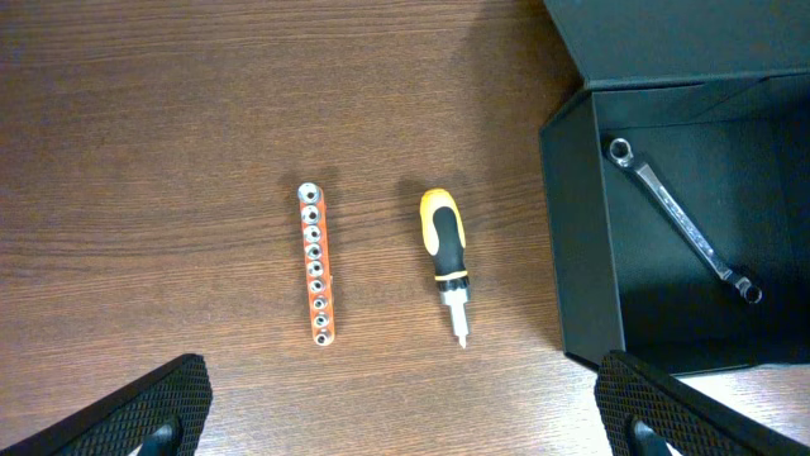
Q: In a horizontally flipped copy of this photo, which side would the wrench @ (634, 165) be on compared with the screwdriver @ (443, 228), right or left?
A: left
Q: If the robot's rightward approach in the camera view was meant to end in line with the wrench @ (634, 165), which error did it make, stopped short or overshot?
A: stopped short
